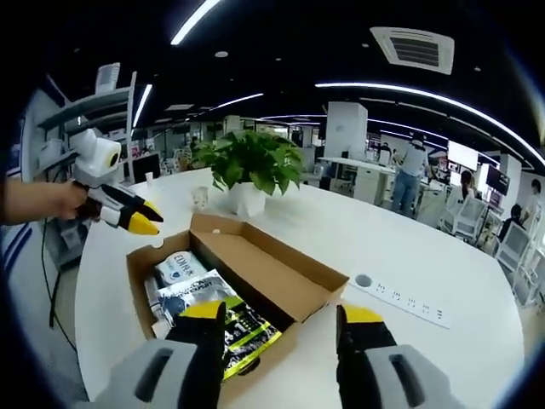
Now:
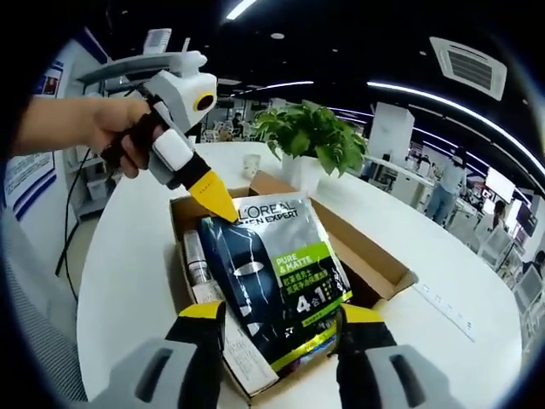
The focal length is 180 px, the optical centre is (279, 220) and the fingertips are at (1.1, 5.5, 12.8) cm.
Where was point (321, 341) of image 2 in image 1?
[250, 360]
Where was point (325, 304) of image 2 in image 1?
[246, 333]
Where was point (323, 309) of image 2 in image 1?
[244, 337]
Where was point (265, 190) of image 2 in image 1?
[203, 230]
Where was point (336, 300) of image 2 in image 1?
[257, 329]
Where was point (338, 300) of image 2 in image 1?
[258, 329]
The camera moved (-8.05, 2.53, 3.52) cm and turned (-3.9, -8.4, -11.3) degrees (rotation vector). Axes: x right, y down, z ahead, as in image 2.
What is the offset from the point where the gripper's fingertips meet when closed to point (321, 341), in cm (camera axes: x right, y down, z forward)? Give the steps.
Same point in image 1: (250, 360)
Lens distortion: too large to triangulate
Depth ≈ 13.7 cm
Right of the camera ≈ 3.9 cm
Down from the camera ≈ 11.3 cm
From the fingertips = (right, down, depth) − fingertips = (3.9, 11.3, 13.7) − (1.1, 5.5, 12.8) = (2.8, 5.8, 0.9) cm
Is that point where the fingertips would close? no
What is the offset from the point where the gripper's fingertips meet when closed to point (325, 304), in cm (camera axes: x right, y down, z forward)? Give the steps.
Same point in image 1: (246, 333)
Lens distortion: too large to triangulate
Depth ≈ 15.3 cm
Right of the camera ≈ 4.3 cm
Down from the camera ≈ 8.0 cm
From the fingertips = (right, down, depth) − fingertips = (4.3, 8.0, 15.3) − (1.1, 5.5, 12.8) = (3.2, 2.5, 2.5) cm
Is that point where the fingertips would close? no
